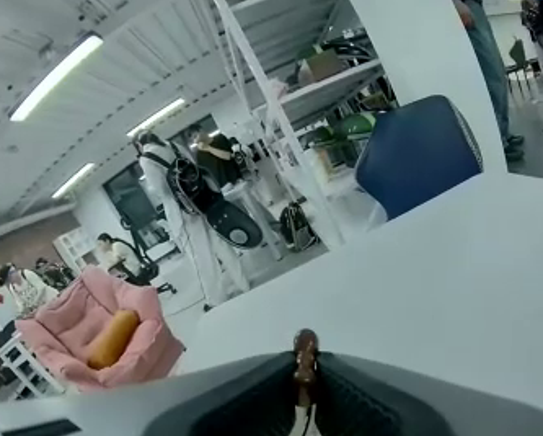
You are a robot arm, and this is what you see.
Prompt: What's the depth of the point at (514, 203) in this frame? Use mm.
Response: 250 mm

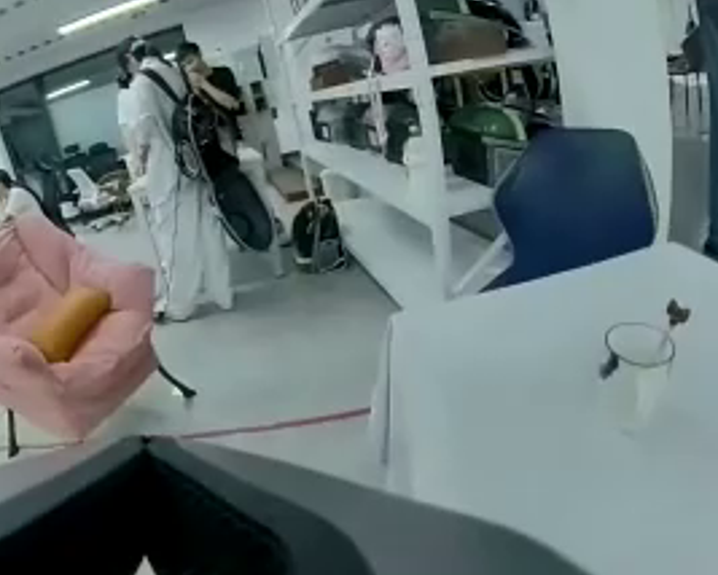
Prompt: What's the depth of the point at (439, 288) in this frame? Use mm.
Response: 1451 mm

